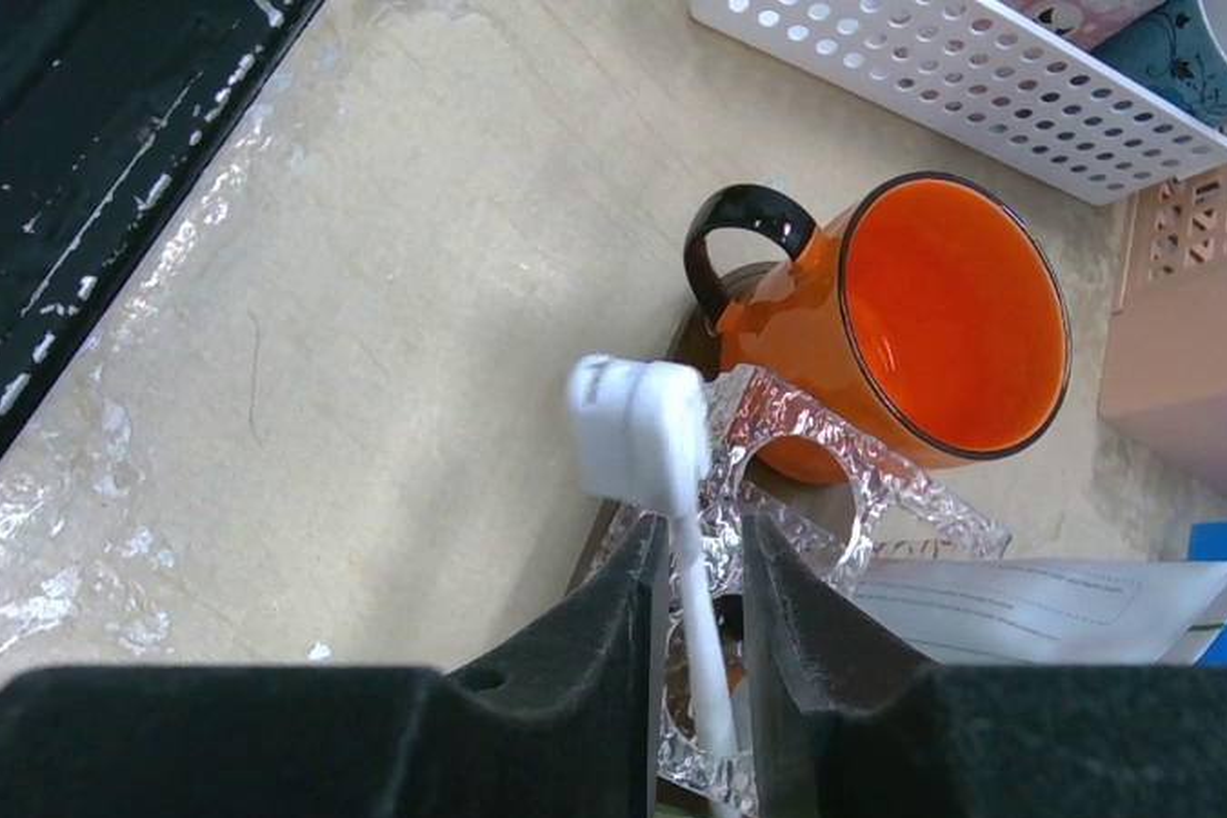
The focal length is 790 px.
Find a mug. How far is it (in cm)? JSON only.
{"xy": [904, 319], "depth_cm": 29.8}
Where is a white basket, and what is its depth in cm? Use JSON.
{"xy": [951, 62], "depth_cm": 34.3}
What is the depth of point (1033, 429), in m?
0.236
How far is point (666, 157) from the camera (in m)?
0.327
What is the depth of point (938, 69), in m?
0.349
